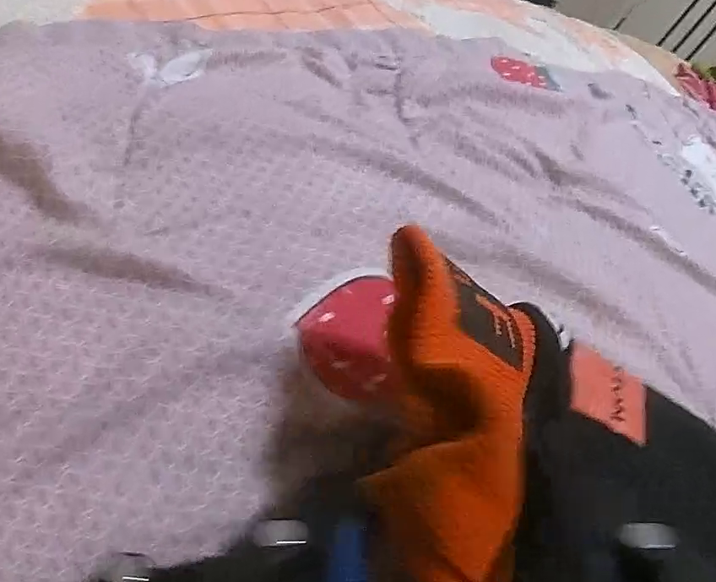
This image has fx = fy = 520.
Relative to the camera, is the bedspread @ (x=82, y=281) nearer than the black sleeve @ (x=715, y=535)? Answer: yes
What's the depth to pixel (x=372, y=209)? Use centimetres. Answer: 18.4 centimetres
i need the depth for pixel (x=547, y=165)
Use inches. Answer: 10.3 inches
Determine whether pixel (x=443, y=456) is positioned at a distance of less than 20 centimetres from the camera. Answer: yes
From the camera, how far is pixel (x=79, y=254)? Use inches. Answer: 4.9 inches
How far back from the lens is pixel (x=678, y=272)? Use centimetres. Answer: 25.5 centimetres
